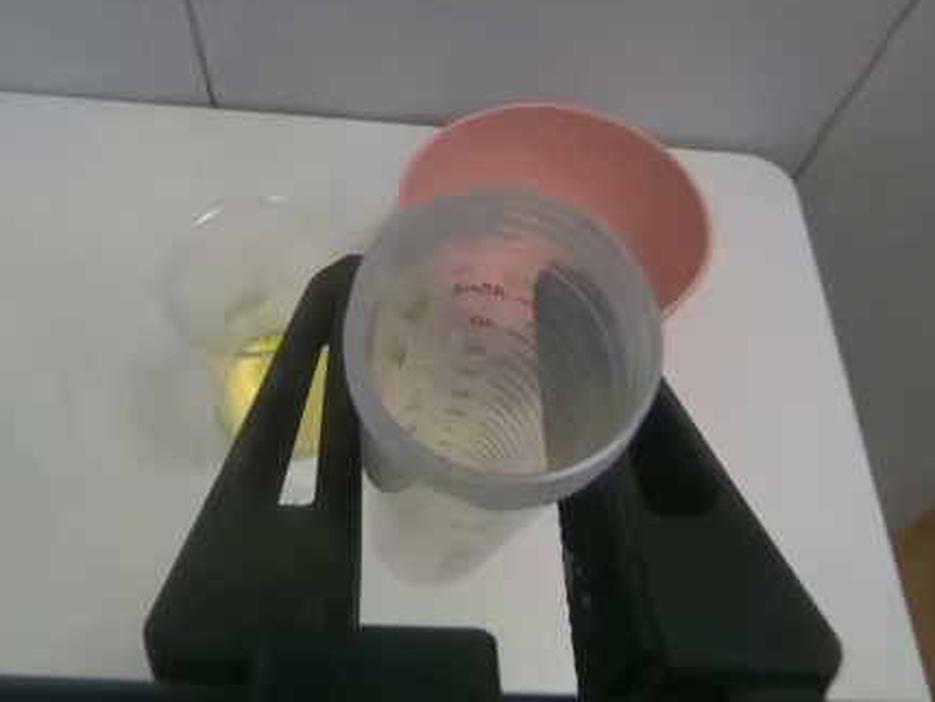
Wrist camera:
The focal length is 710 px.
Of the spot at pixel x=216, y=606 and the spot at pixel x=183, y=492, the spot at pixel x=183, y=492 is lower.
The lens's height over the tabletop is 324 mm.
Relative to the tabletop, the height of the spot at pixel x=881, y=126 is 31 mm.
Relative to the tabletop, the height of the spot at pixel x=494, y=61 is 54 mm.
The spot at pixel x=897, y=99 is 51 mm above the tabletop.
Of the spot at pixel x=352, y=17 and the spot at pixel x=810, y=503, the spot at pixel x=810, y=503 is lower.
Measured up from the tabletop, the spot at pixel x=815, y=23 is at 95 mm.
